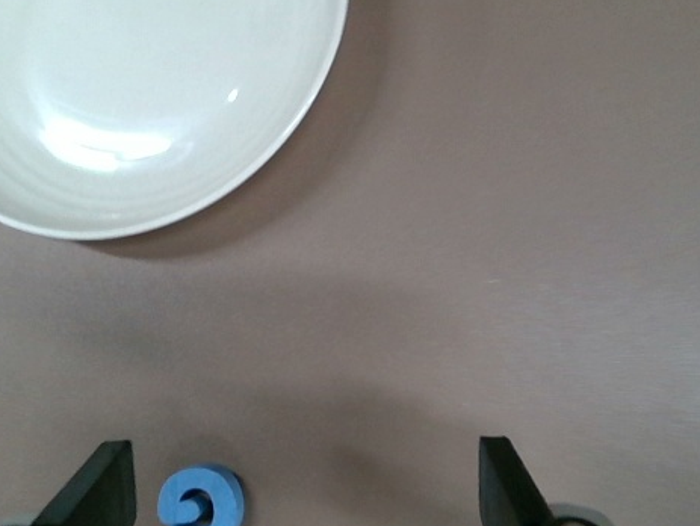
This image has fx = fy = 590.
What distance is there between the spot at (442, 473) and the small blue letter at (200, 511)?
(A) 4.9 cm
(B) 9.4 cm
(B)
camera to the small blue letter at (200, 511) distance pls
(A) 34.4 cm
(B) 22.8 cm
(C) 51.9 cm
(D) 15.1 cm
(B)
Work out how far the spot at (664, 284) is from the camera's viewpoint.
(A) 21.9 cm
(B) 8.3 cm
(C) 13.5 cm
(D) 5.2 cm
(A)
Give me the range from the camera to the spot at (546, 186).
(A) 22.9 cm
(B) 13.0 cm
(A)
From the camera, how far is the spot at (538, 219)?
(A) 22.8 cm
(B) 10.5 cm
(A)
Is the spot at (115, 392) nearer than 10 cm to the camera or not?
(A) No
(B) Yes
(A)
